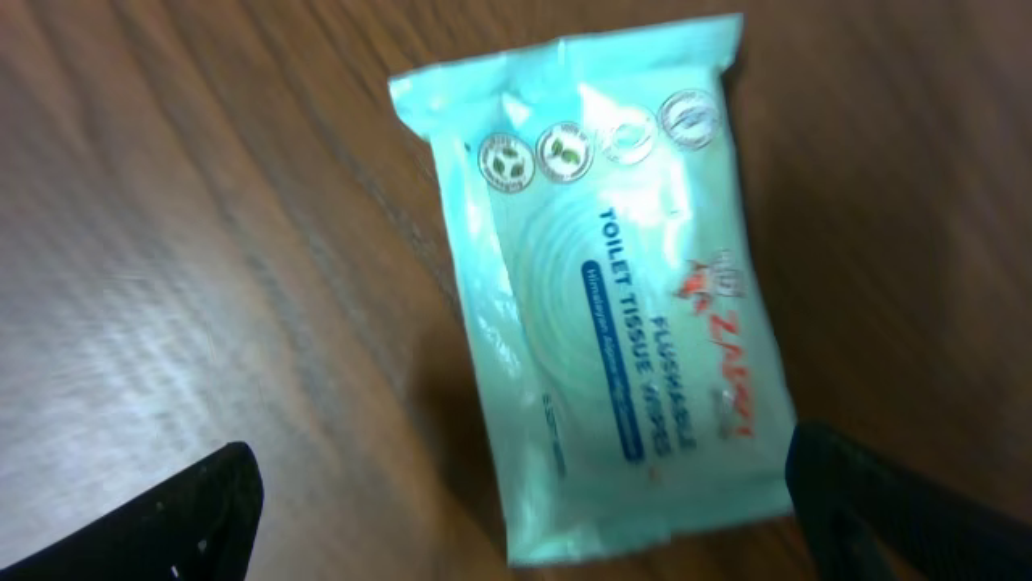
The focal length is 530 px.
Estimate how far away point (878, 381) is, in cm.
15.6
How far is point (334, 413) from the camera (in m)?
0.140
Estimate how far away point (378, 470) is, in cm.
14.1
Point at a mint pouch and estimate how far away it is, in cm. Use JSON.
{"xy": [571, 126], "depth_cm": 12.6}
